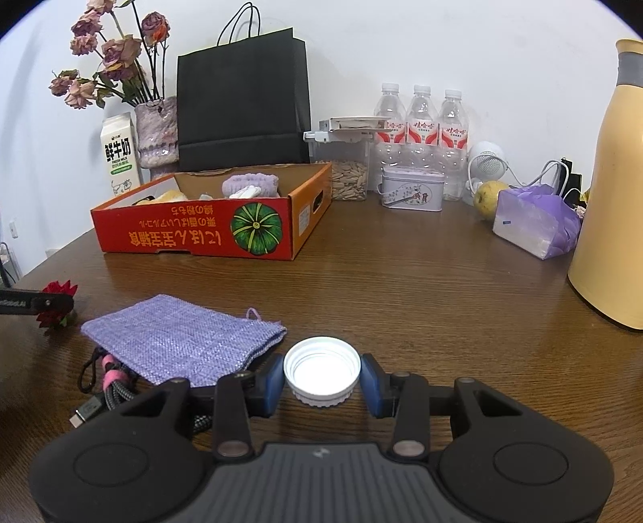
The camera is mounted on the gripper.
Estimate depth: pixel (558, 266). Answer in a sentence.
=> The distance between the camera and pixel (558, 266) comes out to 300 mm.
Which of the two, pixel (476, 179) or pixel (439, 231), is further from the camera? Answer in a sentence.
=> Checking pixel (476, 179) against pixel (439, 231), the farther from the camera turns out to be pixel (476, 179).
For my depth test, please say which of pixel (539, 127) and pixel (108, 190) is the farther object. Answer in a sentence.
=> Of pixel (539, 127) and pixel (108, 190), the one sitting further away is pixel (108, 190).
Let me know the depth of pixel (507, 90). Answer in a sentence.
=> In camera coordinates, pixel (507, 90) has a depth of 420 mm.
